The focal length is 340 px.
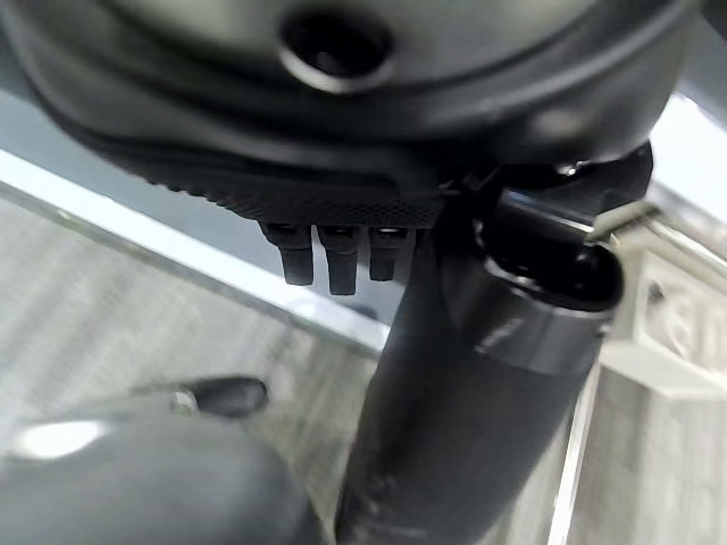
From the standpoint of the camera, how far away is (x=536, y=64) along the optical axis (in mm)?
43

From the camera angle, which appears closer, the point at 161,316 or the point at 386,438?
the point at 386,438

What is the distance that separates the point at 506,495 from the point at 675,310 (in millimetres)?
786

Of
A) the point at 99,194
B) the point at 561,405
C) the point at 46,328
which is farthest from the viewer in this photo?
the point at 46,328

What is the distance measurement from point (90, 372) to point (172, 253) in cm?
24.6

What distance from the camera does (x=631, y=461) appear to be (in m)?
0.700

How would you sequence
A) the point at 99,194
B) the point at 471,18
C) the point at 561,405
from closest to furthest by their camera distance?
the point at 471,18 → the point at 561,405 → the point at 99,194

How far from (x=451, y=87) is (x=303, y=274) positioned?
118 mm

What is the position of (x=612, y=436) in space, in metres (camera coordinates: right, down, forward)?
(0.478, 0.307, 0.703)

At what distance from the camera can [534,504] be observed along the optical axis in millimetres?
626

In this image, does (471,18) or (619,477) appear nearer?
(471,18)

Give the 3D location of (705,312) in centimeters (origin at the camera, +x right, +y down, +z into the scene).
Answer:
(63.7, 5.1, 66.5)

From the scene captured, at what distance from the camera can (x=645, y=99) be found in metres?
0.046

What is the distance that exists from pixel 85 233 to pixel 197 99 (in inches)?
26.69

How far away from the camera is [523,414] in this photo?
0.061 meters

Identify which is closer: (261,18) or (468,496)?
(261,18)

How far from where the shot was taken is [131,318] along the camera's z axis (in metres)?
0.541

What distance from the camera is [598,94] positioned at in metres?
0.045

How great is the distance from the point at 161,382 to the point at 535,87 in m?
0.625

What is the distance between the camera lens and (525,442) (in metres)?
0.063

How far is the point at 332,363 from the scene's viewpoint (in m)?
0.602

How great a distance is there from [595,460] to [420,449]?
31.67 inches

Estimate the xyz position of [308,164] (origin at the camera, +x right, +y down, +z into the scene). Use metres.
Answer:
(-0.011, -0.020, 0.055)
